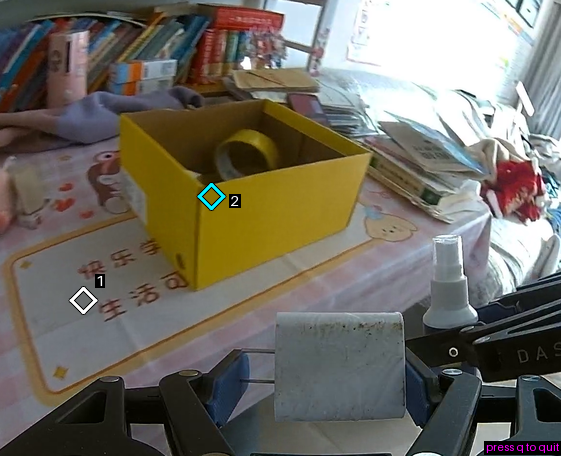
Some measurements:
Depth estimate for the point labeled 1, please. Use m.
Around 0.318 meters
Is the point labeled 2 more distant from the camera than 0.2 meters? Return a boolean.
True
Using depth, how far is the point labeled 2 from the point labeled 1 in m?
Around 0.167 meters
